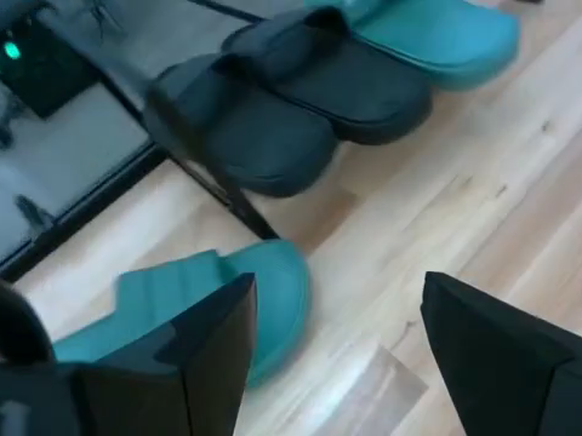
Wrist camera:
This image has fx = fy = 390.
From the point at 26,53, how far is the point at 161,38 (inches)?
~30.7 in
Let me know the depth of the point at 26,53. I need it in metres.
~2.295 m
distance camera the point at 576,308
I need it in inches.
~9.4 in
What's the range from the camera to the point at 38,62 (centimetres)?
~234.1 cm
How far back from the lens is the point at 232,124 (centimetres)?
~33.0 cm
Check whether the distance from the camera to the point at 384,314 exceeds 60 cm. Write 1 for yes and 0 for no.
0
